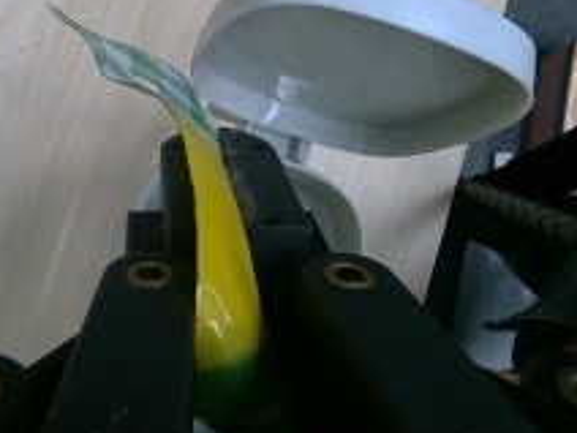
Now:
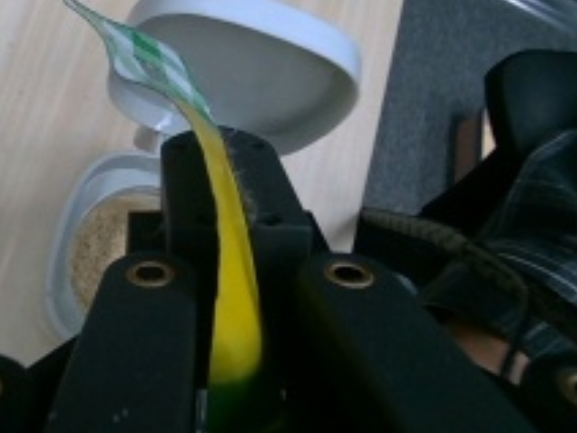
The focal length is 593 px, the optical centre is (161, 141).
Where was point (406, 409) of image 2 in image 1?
on the gripper
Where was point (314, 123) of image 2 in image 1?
[449, 125]
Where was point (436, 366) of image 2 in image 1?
on the gripper
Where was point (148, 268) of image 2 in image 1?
on the gripper
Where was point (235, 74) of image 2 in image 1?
[356, 64]
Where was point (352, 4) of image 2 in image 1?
out of view
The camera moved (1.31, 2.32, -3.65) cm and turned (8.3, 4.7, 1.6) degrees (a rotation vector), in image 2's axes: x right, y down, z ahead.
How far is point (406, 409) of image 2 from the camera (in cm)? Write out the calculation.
Same point in image 1: it moves with the camera, so can't triangulate
Estimated depth ≈ 5.0 cm
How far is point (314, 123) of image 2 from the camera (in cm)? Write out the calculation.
Same point in image 1: (449, 125)
Lens distortion: small
With the camera's turn undone = (449, 125) rotated by (-8.3, -4.7, -1.6) degrees = (393, 203)
Disparity in y = 203 − 123 = 80 px
Pixels from centre = 203 − 141 = 62 px
Depth = (focal length × move down − pixels from centre × move ahead) / disparity = (593 × 2.32 − 62 × (-3.65)) / 80 = (1375.76 − (-226.3)) / 80 = 1602.06 / 80 = 20.0 cm
